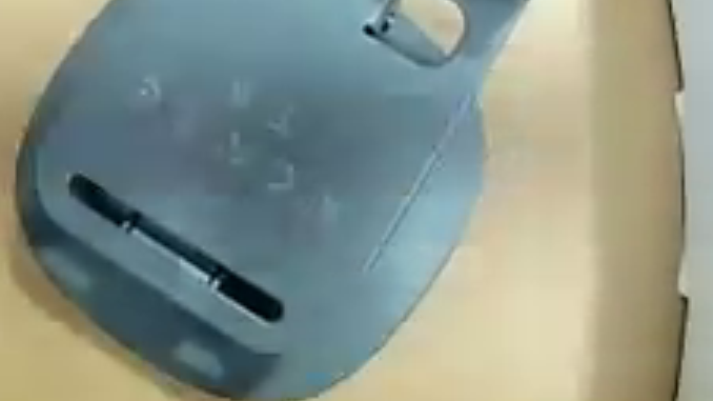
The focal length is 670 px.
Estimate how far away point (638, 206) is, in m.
0.12
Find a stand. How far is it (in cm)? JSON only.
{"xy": [269, 165], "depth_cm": 10.5}
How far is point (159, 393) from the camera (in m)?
0.12
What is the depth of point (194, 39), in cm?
10.5
